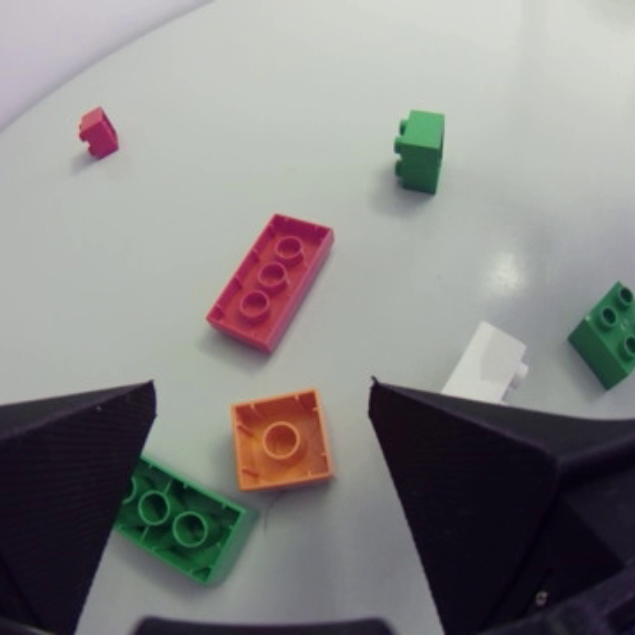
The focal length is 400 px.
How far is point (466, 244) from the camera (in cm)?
17.2
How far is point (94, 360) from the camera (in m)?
0.191
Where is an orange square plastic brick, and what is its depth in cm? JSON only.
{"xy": [284, 459], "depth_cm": 12.4}
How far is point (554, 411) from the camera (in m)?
0.122
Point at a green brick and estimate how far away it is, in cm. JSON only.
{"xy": [598, 343], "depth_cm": 11.5}
